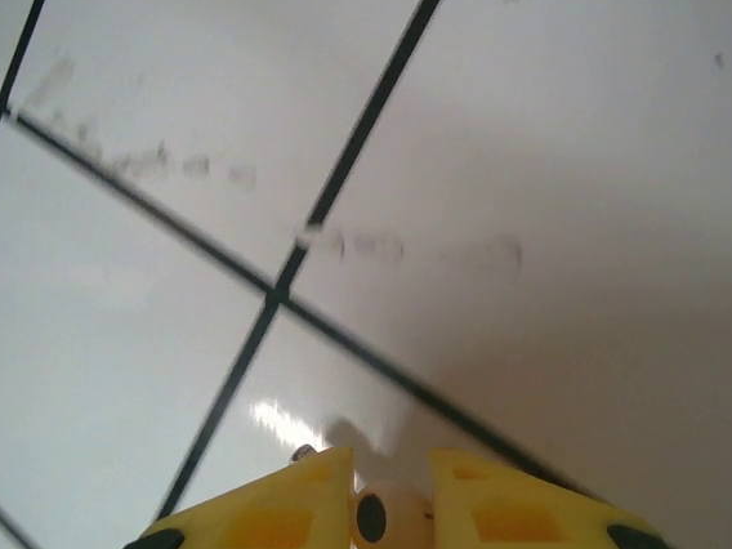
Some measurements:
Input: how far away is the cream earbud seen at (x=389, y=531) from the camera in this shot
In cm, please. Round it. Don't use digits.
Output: Nine centimetres
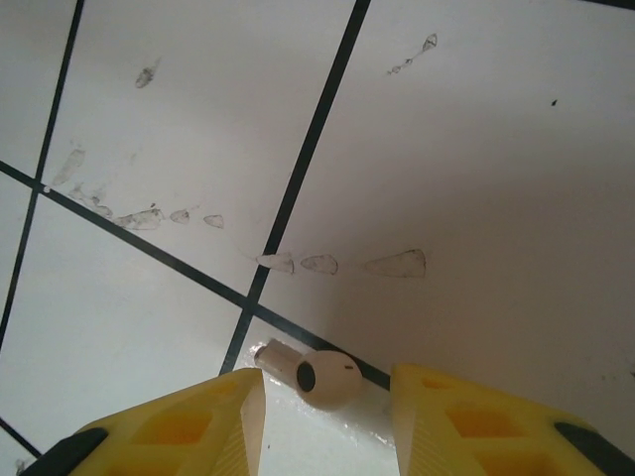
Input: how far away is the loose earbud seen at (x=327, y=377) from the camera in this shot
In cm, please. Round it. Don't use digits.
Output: Nine centimetres
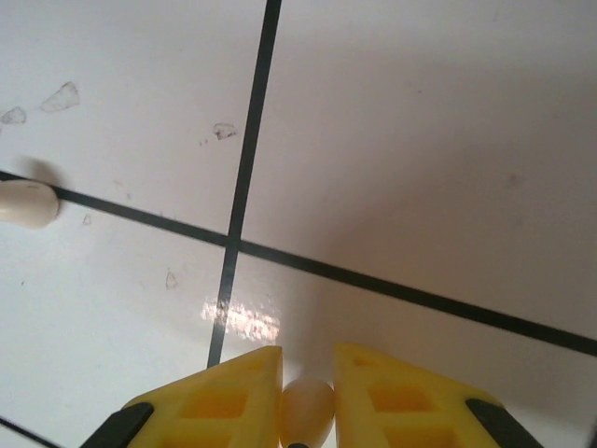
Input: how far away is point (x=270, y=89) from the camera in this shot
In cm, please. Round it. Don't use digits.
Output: Nine centimetres
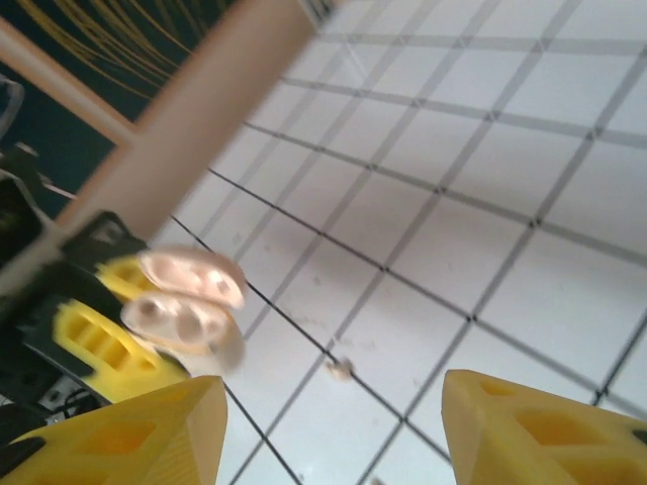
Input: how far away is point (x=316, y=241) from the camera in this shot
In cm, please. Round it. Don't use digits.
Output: Forty-seven centimetres
